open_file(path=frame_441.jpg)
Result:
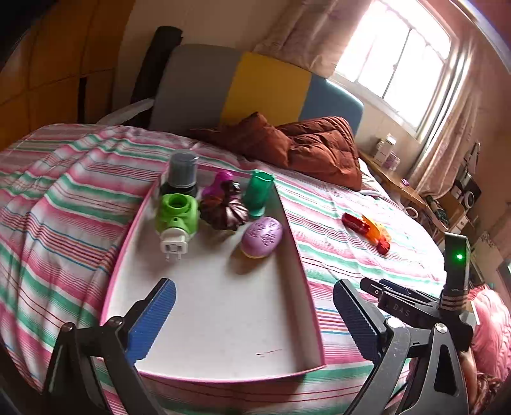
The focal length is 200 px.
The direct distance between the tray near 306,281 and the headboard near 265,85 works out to 95.6 cm.
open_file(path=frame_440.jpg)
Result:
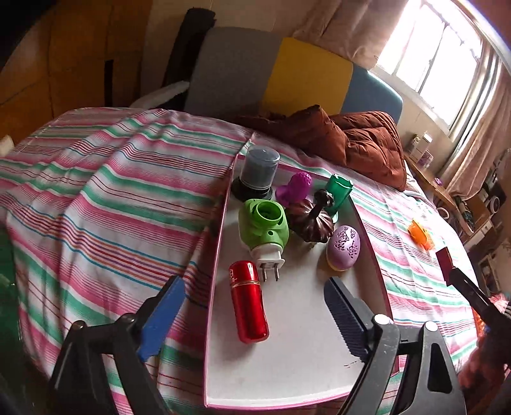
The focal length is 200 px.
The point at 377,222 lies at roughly 33.3 cm from the camera.
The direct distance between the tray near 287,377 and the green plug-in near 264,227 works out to 14.5 cm.
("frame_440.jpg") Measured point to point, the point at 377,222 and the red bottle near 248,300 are 31.5 cm apart.
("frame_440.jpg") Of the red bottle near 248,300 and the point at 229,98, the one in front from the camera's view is the red bottle near 248,300.
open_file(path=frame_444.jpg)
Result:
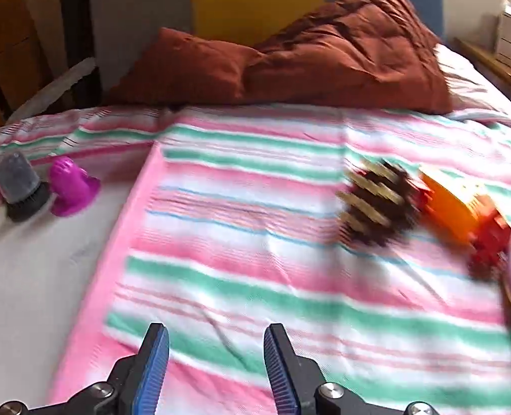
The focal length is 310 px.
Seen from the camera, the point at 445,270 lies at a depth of 20.5 cm.
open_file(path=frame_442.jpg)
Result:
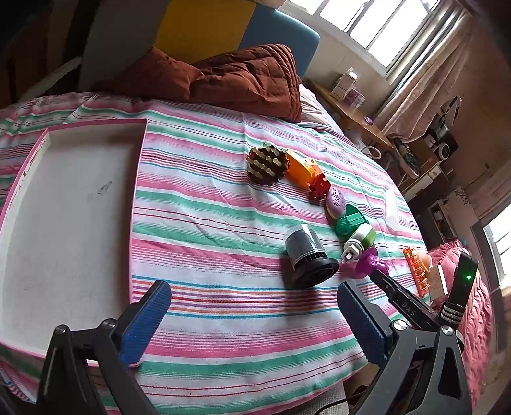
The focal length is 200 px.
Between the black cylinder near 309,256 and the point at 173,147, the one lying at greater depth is the point at 173,147.
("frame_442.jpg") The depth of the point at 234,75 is 38.8 cm.
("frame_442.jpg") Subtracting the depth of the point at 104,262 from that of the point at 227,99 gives 24.3 cm.
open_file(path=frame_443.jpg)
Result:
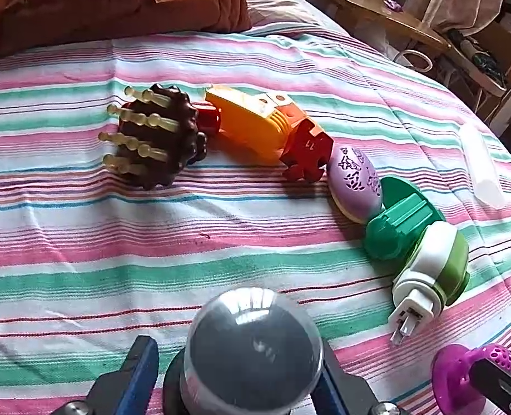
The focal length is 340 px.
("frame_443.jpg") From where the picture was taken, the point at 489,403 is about 17.1 cm away.
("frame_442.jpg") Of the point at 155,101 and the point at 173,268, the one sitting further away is the point at 155,101.
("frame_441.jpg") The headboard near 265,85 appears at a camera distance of 80.1 cm.
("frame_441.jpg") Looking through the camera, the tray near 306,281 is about 19.9 cm away.
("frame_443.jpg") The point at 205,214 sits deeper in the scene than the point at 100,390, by 13.1 cm.
